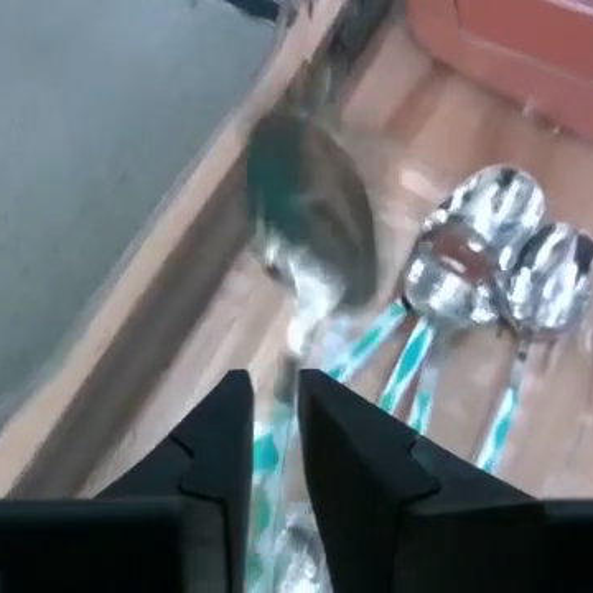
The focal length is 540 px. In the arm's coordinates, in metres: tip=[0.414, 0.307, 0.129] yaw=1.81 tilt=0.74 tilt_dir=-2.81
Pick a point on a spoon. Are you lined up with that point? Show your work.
Spoon: pixel (547, 287)
Spot straight below the gripper: (276, 456)
Offset right in the picture ≈ 0.117 m
Offset up in the picture ≈ 0.065 m
Picture right, in the arm's axes = (cos(yaw), sin(yaw)) = (cos(1.81), sin(1.81)) = (-0.237, 0.972)
Picture up, in the arm's axes = (-sin(yaw), cos(yaw)) = (-0.972, -0.237)
Move = offset right × picture right + offset up × picture up = 0.117 × (-0.237, 0.972) + 0.065 × (-0.972, -0.237) = (-0.091, 0.098) m
Target = tip + move = (0.414, 0.307) + (-0.091, 0.098) = (0.323, 0.405) m
Length of the move = √((-0.091)² + 0.098²) = 0.134 m
Lined up (within 0.02 m)? 0.134 ≥ 0.02, so no
